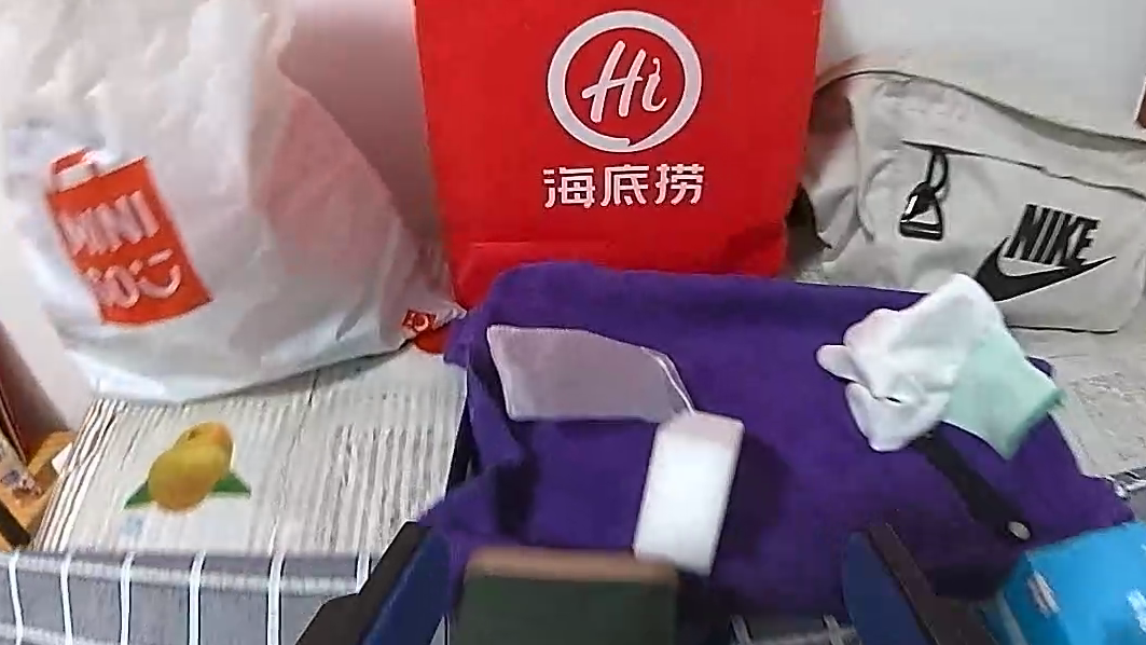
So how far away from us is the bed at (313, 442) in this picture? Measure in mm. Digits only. 342
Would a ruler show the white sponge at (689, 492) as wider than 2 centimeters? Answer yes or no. Yes
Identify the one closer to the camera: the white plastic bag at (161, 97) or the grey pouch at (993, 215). white plastic bag
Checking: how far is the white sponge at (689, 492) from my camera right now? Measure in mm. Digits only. 240
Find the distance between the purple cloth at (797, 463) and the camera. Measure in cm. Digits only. 34.6
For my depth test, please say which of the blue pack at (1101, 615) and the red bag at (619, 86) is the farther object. red bag
